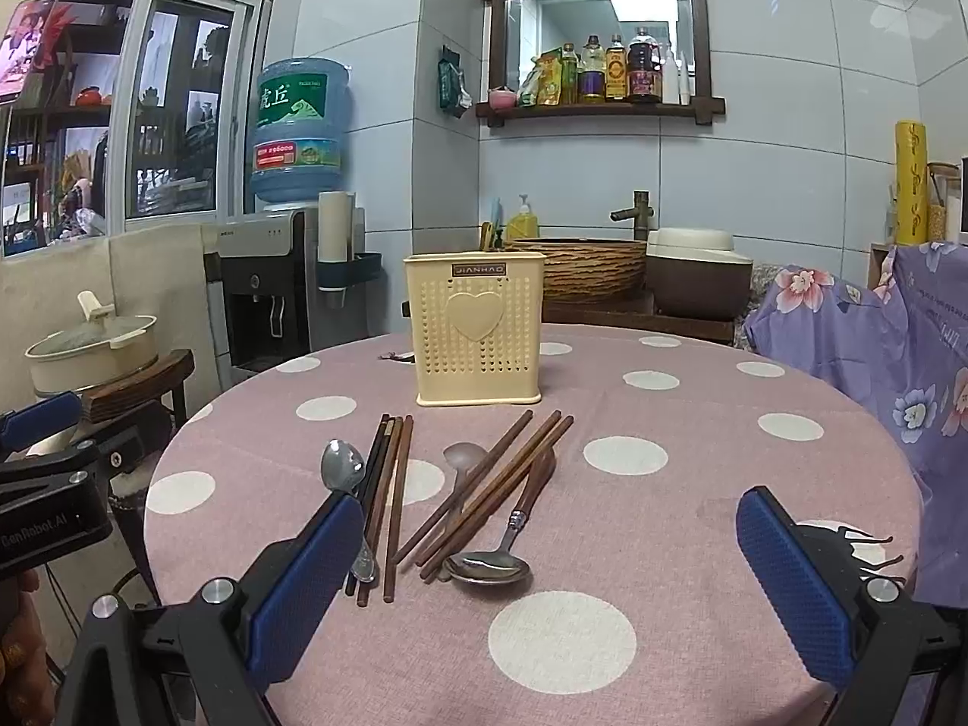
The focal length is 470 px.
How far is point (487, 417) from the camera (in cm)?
45.9
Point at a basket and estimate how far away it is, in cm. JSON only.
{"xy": [586, 264], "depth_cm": 102.6}
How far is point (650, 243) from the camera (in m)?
0.962
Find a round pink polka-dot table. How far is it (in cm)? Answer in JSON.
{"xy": [699, 499], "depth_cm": 31.5}
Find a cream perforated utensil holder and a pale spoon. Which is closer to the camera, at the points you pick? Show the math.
Cream perforated utensil holder: at (479, 327), depth ≈ 46.4 cm
Pale spoon: at (462, 457), depth ≈ 36.6 cm
Compare the depths: 36.6 < 46.4
Closer to the camera: pale spoon
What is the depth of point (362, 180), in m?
1.144
